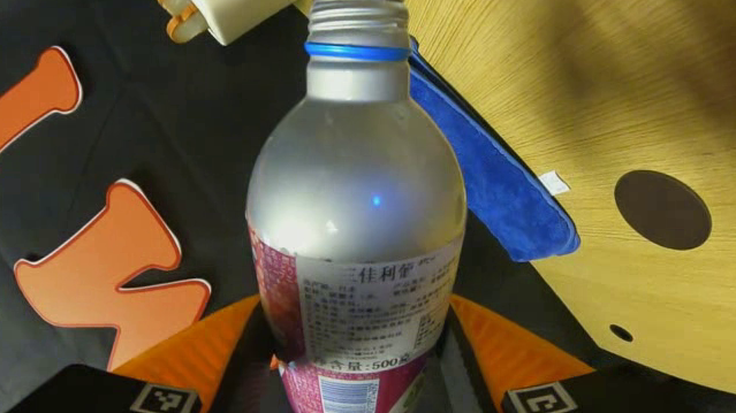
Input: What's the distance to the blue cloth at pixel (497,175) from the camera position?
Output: 39.6cm.
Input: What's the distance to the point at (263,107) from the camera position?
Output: 53.7cm.
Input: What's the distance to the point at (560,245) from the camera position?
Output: 39.7cm.
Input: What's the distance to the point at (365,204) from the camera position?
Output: 8.0cm.
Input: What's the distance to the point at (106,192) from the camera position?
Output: 46.2cm.
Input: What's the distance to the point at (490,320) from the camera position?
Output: 12.2cm.
